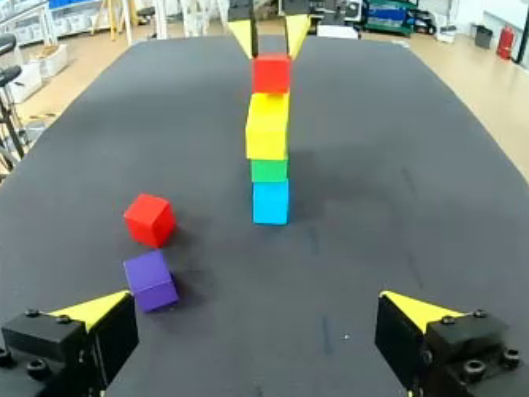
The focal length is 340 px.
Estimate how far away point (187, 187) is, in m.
0.33
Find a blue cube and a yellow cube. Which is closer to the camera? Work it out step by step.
Blue cube: at (270, 206), depth ≈ 28.9 cm
Yellow cube: at (266, 127), depth ≈ 25.4 cm
Comparison: 25.4 < 28.9
Closer to the camera: yellow cube
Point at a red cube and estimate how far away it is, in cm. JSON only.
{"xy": [151, 222], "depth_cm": 25.4}
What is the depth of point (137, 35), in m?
3.31
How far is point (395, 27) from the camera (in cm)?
358.4
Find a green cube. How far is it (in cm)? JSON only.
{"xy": [266, 171], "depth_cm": 27.9}
